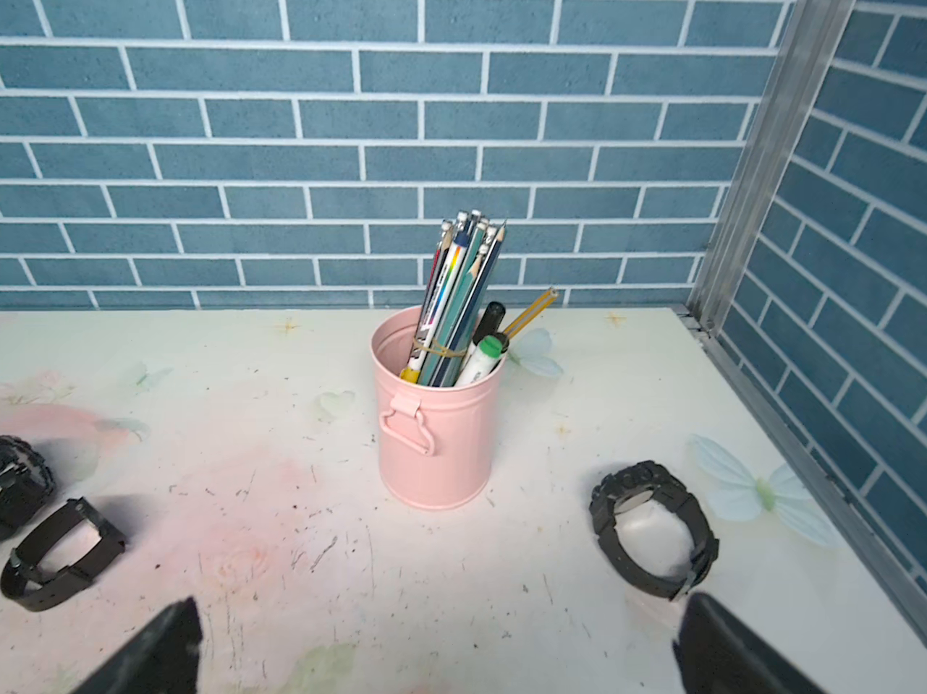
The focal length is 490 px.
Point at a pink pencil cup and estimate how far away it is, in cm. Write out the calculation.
Pixel: (435, 421)
Edges: (378, 408), (496, 408)
Size in the image = 496 − 378 = 118 px
True size ≈ 8.2 cm
Depth = focal length × true size / size in the image = 490 × 8.2 / 118 = 34.1 cm
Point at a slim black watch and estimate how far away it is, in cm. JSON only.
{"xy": [6, 460], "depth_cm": 34.5}
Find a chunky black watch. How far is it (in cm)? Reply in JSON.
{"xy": [642, 481], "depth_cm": 34.5}
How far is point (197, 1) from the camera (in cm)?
44.4
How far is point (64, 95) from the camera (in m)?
0.481
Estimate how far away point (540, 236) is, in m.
0.588
